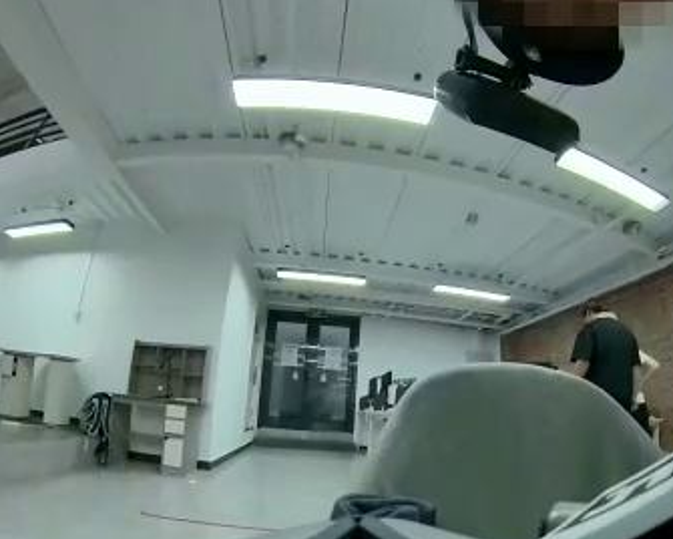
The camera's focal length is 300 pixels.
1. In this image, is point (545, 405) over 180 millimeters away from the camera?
yes
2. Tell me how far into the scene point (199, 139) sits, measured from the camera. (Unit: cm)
259.5 centimeters
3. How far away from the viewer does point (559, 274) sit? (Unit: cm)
401.1 centimeters
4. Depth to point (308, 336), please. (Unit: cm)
468.3 centimeters
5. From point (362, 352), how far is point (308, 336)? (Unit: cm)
89.3 centimeters
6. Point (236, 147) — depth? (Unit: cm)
255.8 centimeters
